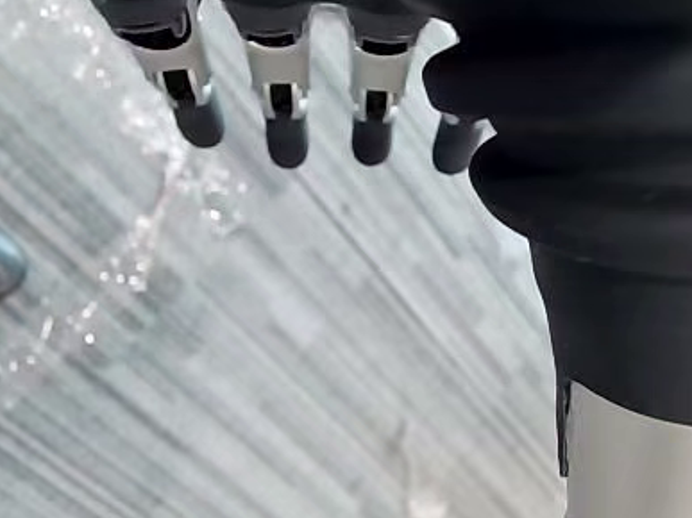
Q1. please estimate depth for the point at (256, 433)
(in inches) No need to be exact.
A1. 25 inches

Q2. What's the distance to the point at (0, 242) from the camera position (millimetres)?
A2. 503 millimetres

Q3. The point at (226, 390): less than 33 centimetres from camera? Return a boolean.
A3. false

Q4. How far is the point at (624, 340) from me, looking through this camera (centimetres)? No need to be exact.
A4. 6 centimetres

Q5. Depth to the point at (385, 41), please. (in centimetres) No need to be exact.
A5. 13 centimetres

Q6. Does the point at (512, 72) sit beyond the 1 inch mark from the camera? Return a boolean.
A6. true

